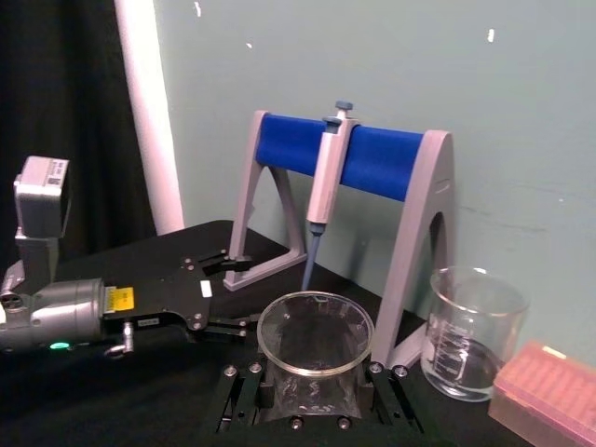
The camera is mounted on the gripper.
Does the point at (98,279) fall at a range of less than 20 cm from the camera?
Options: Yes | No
No
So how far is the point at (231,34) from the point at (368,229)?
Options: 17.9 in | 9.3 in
17.9 in
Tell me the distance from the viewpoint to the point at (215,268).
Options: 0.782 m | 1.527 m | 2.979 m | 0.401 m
0.401 m
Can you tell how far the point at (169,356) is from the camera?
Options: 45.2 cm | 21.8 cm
45.2 cm
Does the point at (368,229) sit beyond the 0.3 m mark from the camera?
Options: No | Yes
Yes
